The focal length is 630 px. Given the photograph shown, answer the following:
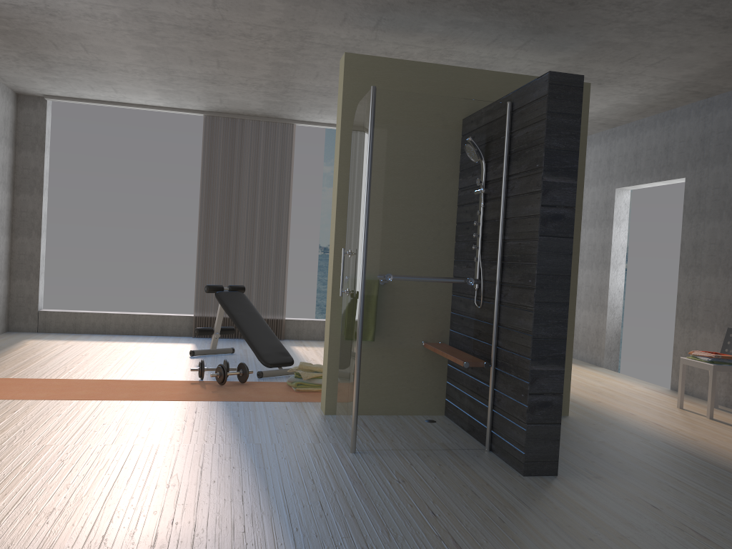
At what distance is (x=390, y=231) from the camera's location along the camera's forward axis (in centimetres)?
360

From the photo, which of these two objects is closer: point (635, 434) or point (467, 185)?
point (467, 185)

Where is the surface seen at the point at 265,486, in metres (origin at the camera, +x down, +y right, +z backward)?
(1.01, -0.48, -3.02)

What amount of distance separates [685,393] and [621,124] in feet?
9.94

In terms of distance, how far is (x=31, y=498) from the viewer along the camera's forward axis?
2.73 meters

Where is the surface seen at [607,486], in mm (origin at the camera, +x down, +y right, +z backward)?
(1102, 1258, -3295)

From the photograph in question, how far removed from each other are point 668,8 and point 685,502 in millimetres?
2909

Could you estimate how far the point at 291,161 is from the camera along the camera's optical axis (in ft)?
26.1

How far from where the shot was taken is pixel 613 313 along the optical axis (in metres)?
7.27

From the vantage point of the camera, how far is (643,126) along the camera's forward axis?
22.2 ft

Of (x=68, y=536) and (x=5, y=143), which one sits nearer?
(x=68, y=536)

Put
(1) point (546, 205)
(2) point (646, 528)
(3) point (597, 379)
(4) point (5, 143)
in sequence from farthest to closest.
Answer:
(4) point (5, 143) > (3) point (597, 379) > (1) point (546, 205) > (2) point (646, 528)

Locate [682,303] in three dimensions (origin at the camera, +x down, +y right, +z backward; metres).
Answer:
(0.28, 3.03, -6.06)

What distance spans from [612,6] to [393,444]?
3009mm

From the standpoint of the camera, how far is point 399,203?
142 inches

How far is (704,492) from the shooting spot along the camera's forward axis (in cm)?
329

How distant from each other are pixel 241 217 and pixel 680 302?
5000 mm

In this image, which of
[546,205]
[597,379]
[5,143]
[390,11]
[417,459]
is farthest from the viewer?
[5,143]

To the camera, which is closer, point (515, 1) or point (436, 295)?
point (436, 295)

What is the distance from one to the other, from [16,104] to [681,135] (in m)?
7.23

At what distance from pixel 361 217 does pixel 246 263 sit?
4517 millimetres

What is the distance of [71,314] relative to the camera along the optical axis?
756 centimetres

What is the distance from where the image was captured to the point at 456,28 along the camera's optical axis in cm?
447
